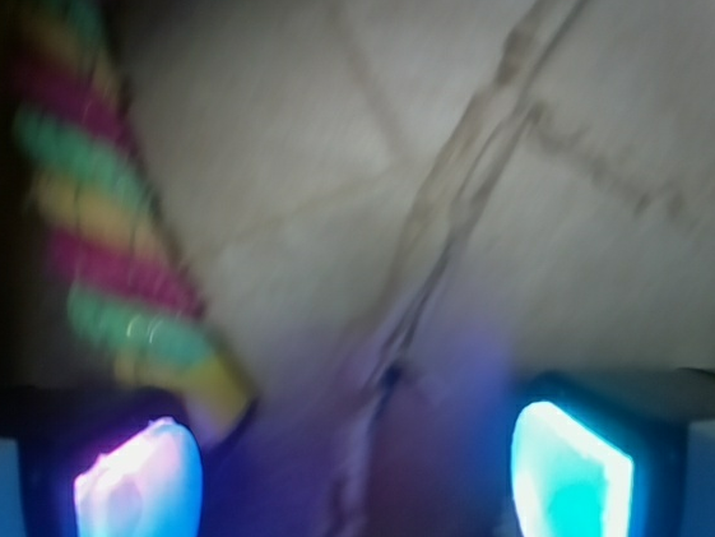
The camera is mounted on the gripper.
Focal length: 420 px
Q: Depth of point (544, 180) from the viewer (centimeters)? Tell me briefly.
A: From where the picture was taken, point (544, 180) is about 7.2 centimeters away.
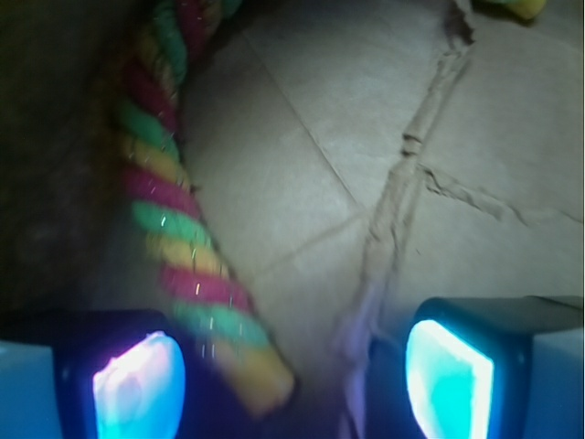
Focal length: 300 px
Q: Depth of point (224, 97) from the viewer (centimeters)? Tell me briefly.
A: From where the picture was taken, point (224, 97) is about 9.7 centimeters away.
